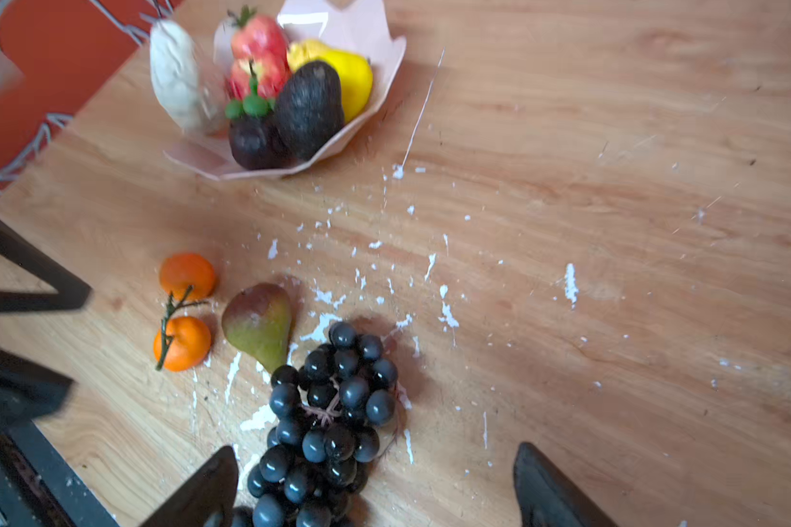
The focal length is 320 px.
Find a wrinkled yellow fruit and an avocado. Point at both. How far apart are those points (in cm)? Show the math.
Wrinkled yellow fruit: pixel (351, 65), depth ≈ 29.7 cm
Avocado: pixel (309, 103), depth ≈ 24.9 cm
Gap across the image ≈ 6.3 cm
Depth gap = 29.7 - 24.9 = 4.8 cm
Total distance = √(gap across the image² + depth gap²) = √(6.3² + 4.8²) = 7.9 cm
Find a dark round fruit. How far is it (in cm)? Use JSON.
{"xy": [379, 408], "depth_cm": 19.0}
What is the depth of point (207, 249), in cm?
33.7
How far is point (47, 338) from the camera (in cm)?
33.6
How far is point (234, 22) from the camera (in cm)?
35.7
